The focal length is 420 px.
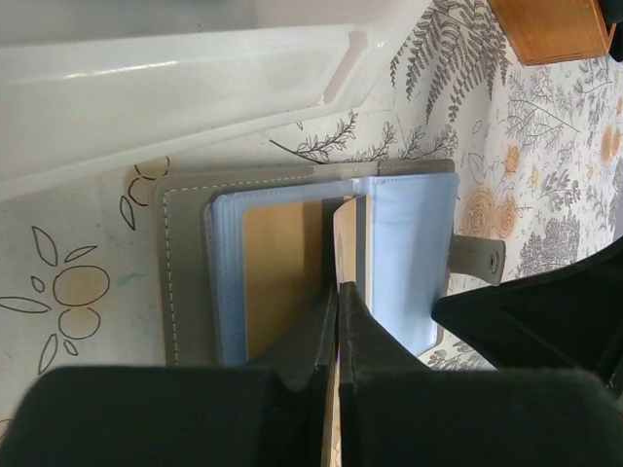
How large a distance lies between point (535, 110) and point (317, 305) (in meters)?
0.252

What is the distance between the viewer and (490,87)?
236 mm

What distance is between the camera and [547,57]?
242 millimetres

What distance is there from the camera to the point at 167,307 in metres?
0.128

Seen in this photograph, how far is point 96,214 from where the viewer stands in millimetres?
112

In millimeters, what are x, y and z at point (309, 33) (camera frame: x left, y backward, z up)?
(0, -92, 44)

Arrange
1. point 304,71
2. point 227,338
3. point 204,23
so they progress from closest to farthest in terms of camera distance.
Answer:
1. point 304,71
2. point 204,23
3. point 227,338

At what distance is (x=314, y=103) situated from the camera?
109 millimetres

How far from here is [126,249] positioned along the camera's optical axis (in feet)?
0.387

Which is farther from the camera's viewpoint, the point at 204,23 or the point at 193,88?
the point at 204,23

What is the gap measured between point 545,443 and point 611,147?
1.721ft

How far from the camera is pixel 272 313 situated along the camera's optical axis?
14.9cm

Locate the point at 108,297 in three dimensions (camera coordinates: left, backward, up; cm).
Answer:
(5.4, -11.7, -1.7)

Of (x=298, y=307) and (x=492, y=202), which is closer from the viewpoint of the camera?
(x=298, y=307)

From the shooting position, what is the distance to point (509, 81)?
0.252 m

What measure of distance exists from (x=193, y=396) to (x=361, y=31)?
0.303 feet

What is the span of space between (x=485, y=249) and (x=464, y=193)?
0.045 meters

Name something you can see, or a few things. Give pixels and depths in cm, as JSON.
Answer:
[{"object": "white plastic box", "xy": [125, 97], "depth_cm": 7.3}, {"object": "flat grey folding card holder", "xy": [178, 273], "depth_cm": 12.8}]
